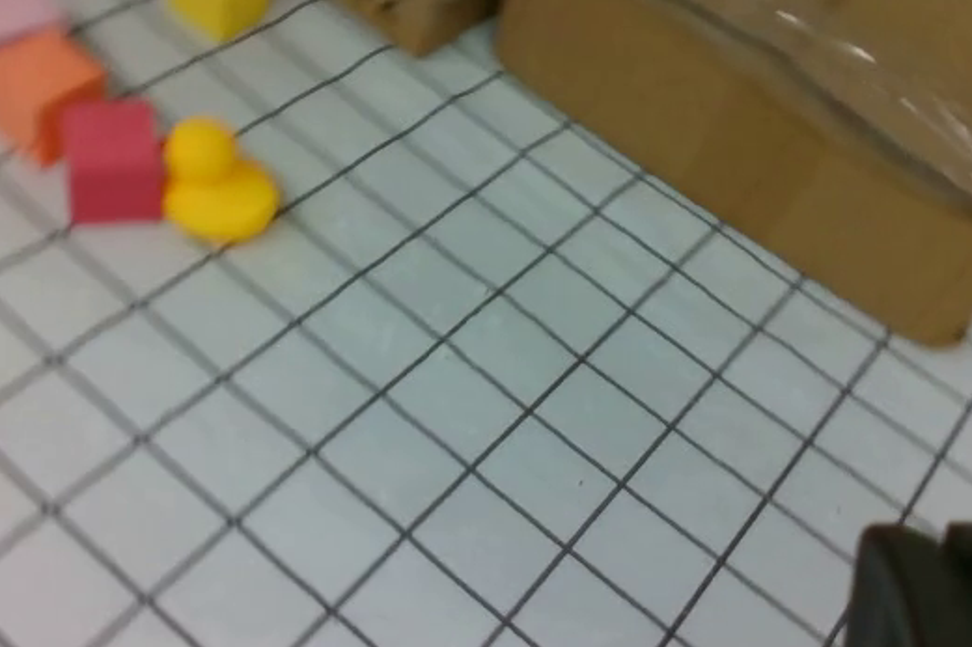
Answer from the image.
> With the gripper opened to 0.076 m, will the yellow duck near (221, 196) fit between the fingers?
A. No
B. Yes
B.
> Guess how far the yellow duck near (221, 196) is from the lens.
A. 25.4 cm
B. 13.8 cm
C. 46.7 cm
C.
